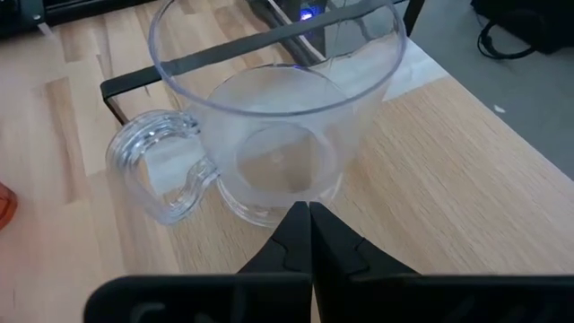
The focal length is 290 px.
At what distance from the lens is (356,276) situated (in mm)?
58

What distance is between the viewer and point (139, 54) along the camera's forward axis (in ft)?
1.41

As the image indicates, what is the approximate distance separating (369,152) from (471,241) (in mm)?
67

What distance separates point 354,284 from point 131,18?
21.98 inches

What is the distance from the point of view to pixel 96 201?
304mm

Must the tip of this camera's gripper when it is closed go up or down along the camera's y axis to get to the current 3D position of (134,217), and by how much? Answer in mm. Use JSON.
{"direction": "down", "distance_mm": 37}

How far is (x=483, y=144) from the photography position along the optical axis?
0.573 ft

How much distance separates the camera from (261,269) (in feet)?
0.20

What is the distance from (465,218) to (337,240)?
10.7cm

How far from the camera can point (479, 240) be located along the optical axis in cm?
14.1

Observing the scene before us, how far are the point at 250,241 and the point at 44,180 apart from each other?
9.36 inches

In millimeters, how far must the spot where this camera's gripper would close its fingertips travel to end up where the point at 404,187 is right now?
72

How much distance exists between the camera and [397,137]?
0.574 ft

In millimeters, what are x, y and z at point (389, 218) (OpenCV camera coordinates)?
(53, 28, 146)

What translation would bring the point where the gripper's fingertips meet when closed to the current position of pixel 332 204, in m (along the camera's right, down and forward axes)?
(0.014, 0.003, 0.043)

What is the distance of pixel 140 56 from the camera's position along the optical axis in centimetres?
42.6

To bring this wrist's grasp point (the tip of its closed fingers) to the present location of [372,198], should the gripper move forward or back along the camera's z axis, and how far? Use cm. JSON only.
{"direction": "forward", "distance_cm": 4.3}

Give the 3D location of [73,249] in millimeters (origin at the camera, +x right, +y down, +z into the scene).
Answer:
(-201, 83, 276)

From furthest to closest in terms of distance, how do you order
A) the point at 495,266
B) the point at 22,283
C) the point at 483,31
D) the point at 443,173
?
the point at 483,31
the point at 22,283
the point at 443,173
the point at 495,266

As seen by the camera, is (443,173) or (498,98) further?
(498,98)

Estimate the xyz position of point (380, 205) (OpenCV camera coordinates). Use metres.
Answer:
(0.050, 0.022, 0.150)

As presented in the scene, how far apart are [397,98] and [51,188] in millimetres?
353

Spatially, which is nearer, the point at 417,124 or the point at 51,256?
the point at 417,124

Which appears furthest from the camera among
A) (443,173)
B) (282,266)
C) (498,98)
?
(498,98)

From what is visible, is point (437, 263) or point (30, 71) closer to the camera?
point (437, 263)

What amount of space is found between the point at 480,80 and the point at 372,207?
5.893 ft

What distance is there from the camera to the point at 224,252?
0.28 m
